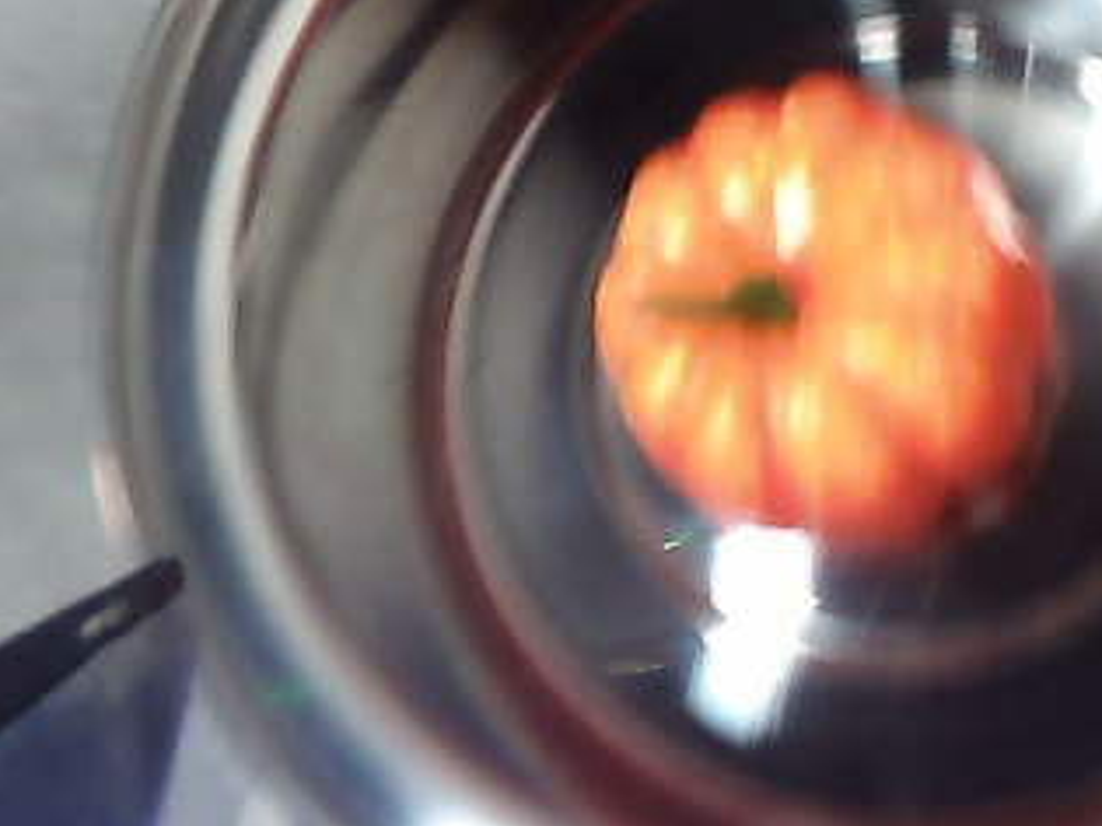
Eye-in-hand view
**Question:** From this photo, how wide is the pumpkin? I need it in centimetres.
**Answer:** roughly 7.8 cm

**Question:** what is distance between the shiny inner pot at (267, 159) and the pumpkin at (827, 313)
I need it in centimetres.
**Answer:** roughly 10.0 cm

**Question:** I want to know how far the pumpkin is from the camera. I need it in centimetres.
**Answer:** roughly 25.0 cm

